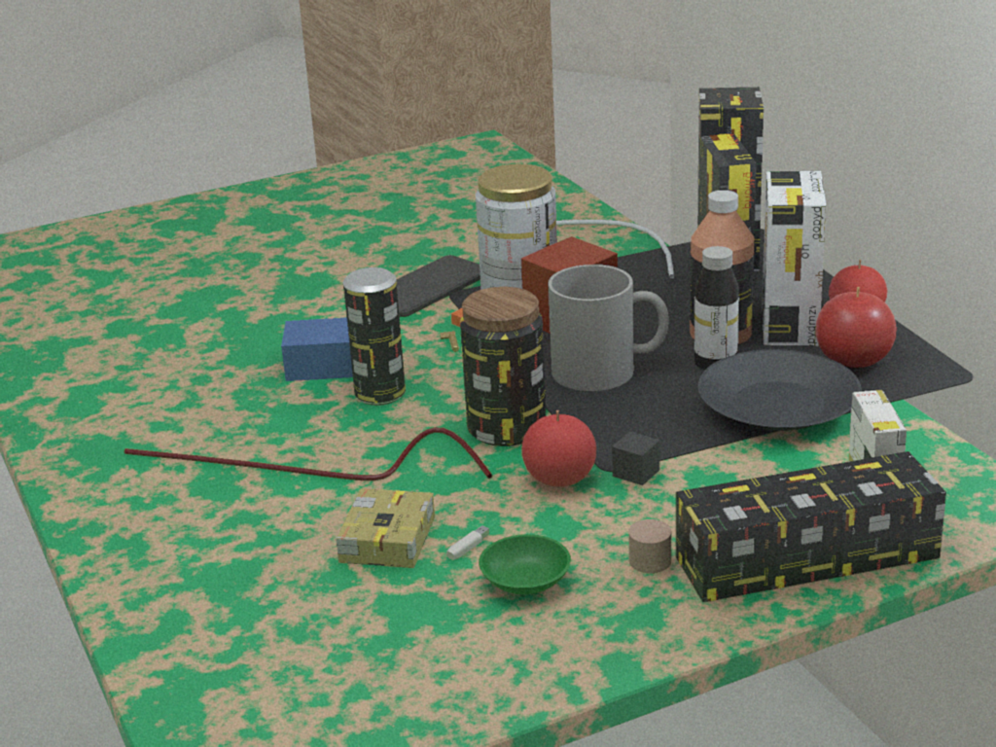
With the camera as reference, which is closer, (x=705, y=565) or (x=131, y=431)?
(x=705, y=565)

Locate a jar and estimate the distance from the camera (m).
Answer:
[502,364], 1.528 m

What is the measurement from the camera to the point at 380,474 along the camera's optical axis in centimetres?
153.3

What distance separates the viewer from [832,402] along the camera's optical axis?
1.60 metres

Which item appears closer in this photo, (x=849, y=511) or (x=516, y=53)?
(x=849, y=511)

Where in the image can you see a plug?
(467, 543)

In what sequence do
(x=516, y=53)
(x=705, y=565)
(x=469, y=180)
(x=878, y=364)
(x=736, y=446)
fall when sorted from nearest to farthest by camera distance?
1. (x=705, y=565)
2. (x=736, y=446)
3. (x=878, y=364)
4. (x=469, y=180)
5. (x=516, y=53)

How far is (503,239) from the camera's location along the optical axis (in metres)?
1.80

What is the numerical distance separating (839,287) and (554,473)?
45.7 cm

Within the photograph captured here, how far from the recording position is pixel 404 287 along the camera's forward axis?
6.202 feet

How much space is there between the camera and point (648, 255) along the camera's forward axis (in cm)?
195.3

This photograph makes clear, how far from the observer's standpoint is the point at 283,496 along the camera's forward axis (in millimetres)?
1517

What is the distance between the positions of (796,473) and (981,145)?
0.68 meters

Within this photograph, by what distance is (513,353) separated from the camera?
152.4 centimetres

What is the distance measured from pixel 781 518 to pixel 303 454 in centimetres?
49.5

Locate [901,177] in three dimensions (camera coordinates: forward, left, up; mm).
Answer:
(2033, -504, 245)

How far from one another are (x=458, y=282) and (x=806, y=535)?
68.0 cm

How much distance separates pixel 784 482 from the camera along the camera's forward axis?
53.92 inches

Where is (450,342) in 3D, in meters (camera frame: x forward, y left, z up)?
(1.769, 0.051, 0.033)
